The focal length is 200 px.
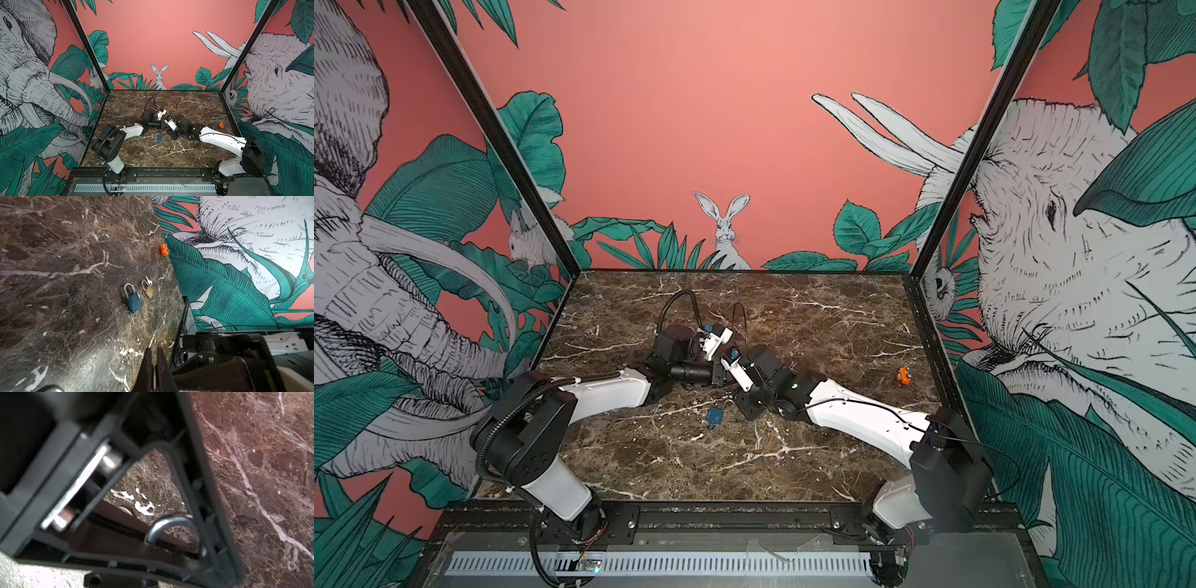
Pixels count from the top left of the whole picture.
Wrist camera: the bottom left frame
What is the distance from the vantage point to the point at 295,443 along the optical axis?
245mm

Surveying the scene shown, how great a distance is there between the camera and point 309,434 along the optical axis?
0.815ft

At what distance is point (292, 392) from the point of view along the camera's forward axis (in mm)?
256

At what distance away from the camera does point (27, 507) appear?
44 mm

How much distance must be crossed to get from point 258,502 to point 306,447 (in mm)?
78

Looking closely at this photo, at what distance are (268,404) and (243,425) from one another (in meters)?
0.036

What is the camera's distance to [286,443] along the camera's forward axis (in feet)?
0.800

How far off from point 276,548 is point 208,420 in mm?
140

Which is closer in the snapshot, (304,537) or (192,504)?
(192,504)

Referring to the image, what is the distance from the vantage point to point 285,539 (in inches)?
8.89

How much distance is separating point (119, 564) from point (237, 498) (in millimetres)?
185

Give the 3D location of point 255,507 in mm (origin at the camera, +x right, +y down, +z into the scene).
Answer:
(96, 16, 228)

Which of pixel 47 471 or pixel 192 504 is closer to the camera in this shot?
pixel 47 471

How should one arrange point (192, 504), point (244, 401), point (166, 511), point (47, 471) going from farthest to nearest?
point (244, 401)
point (166, 511)
point (192, 504)
point (47, 471)

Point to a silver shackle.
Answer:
(157,525)

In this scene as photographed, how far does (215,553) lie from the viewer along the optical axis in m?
0.076

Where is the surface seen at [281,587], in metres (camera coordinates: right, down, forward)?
(0.113, 0.085, 0.217)

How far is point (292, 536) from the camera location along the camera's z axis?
0.227 meters
